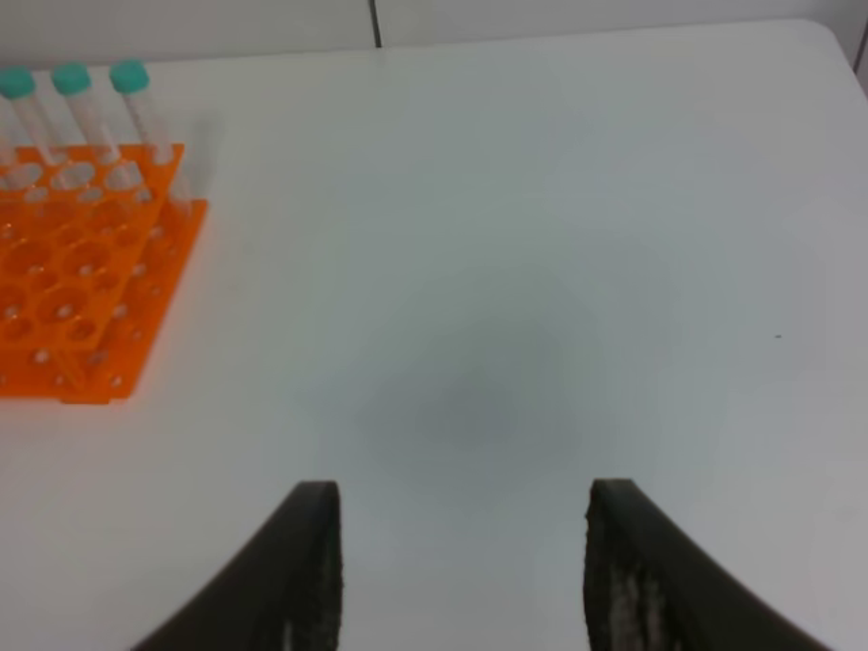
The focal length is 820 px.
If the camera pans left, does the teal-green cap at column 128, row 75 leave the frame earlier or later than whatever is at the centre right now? Later
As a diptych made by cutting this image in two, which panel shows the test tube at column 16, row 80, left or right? Left
